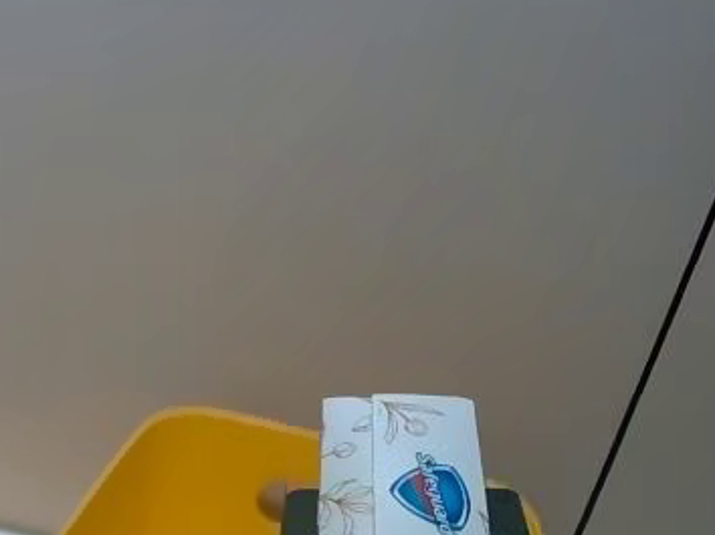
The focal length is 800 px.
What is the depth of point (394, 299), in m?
0.394
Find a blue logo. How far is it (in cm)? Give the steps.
Location: (429, 491)
Endpoints: (406, 472), (467, 515)
Span in the image = √((467 − 406)² + (515 − 472)²) = 75 px
Real span ≈ 1.5 cm
Distance from the camera = focal length × real span ÷ span in the image = 800 × 1.5 ÷ 75 = 16.0 cm
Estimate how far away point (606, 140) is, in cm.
35.3
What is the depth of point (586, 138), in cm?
35.3
